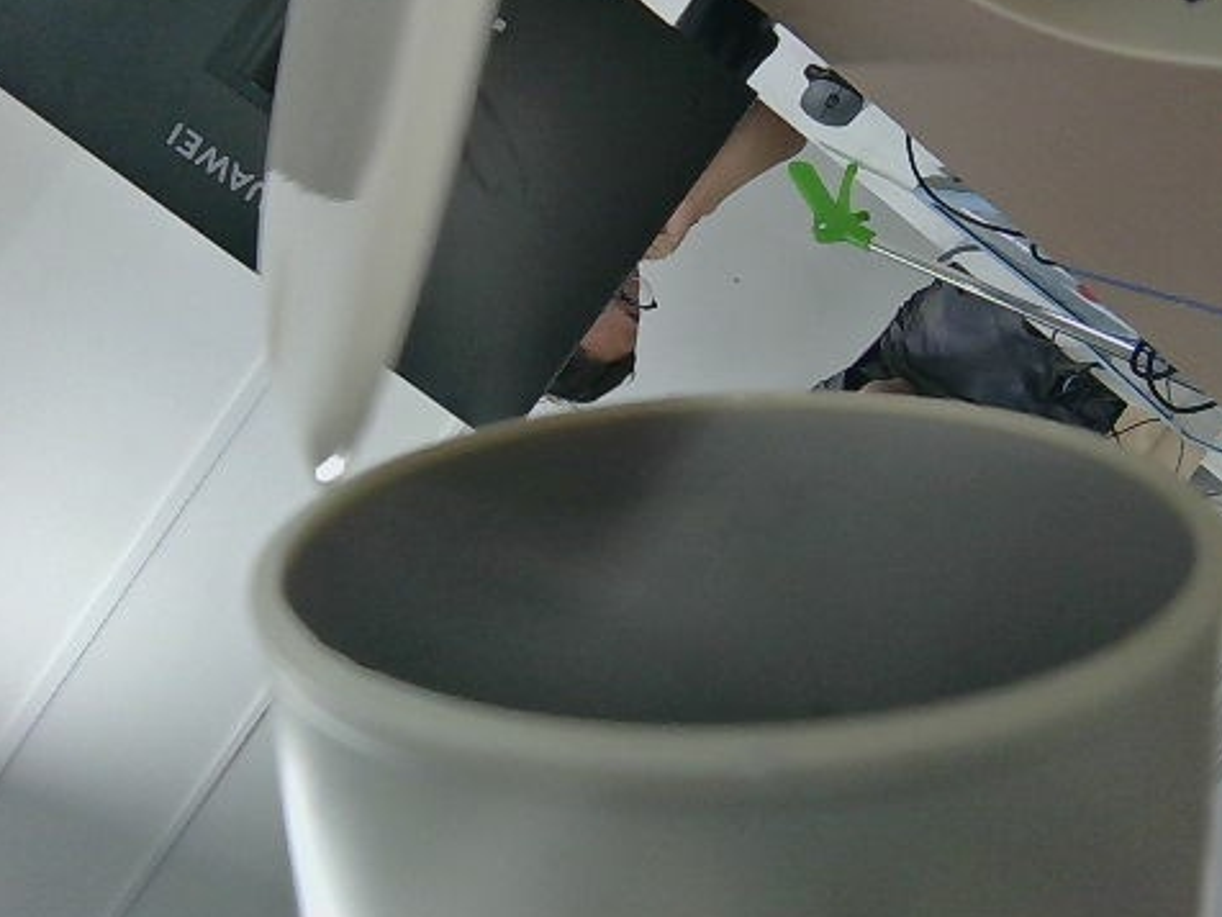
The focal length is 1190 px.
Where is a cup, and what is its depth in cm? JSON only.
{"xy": [799, 679], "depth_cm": 14.1}
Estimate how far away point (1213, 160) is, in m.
0.554
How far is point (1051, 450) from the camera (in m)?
0.133
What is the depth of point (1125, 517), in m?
0.128
